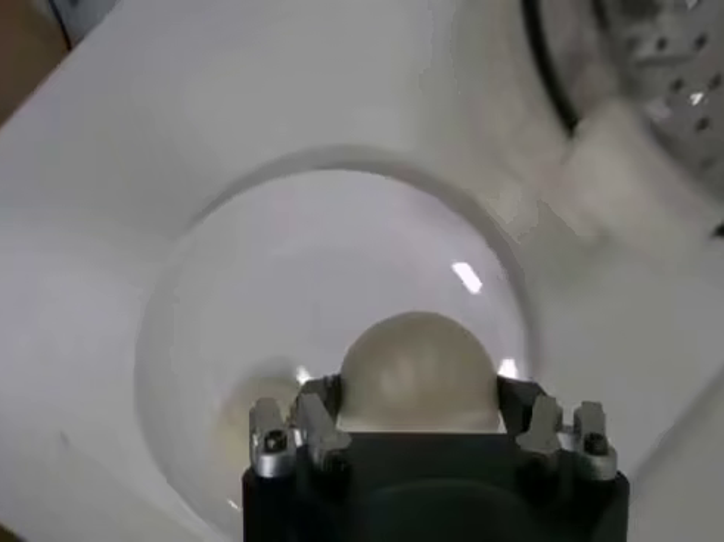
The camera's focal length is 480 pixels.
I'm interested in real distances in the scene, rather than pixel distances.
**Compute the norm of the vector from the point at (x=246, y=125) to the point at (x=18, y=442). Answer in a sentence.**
In the real scene, the point at (x=246, y=125) and the point at (x=18, y=442) are separated by 30.8 cm, point to point.

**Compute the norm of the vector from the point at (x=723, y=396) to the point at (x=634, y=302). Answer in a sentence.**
In the real scene, the point at (x=723, y=396) and the point at (x=634, y=302) are separated by 13.2 cm, point to point.

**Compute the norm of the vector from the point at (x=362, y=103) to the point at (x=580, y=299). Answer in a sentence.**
In the real scene, the point at (x=362, y=103) and the point at (x=580, y=299) are separated by 25.6 cm, point to point.

